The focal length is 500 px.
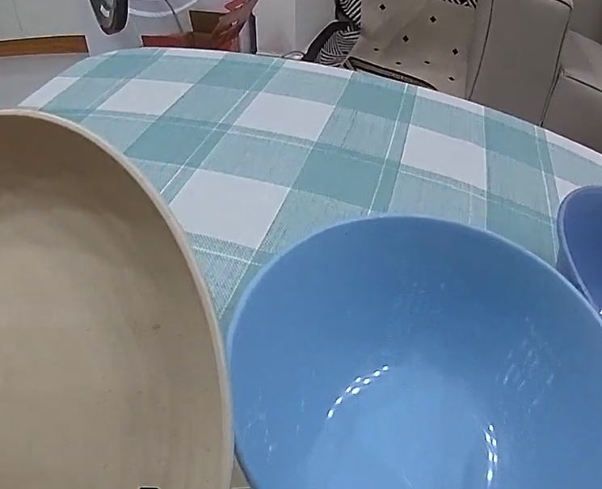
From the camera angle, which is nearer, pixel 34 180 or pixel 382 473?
pixel 34 180

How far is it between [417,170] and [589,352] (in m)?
0.249

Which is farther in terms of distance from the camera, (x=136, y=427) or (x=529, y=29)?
(x=529, y=29)

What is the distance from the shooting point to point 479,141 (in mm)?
468

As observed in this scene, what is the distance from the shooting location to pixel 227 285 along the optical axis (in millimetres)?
303

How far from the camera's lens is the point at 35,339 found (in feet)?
0.444

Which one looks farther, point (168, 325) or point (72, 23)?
point (72, 23)

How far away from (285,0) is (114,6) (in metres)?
0.494

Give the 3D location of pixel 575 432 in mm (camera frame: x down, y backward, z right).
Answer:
(69, -181, 124)

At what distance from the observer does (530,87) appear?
1065 millimetres

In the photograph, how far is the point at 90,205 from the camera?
0.448 ft

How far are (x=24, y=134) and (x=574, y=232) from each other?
0.282 m

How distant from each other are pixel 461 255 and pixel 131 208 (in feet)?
0.513

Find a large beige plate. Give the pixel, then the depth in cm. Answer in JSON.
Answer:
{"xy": [23, 390], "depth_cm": 13.4}

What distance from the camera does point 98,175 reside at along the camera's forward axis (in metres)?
0.129

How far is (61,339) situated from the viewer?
0.441 feet

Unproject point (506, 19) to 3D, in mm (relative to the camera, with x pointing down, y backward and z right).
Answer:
(-531, -975, 478)

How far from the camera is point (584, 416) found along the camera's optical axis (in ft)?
0.591
